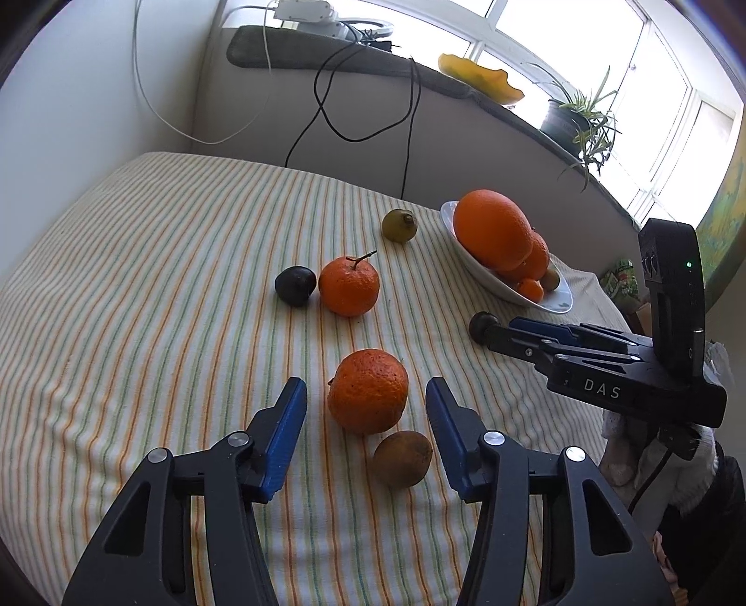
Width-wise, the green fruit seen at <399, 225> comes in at 3.2 centimeters.
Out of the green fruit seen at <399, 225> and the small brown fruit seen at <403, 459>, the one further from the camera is the green fruit.
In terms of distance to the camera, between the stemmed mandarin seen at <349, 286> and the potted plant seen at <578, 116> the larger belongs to the potted plant.
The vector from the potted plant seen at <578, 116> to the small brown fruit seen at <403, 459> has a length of 69.0 centimeters.
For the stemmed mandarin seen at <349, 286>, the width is 3.6 centimeters.
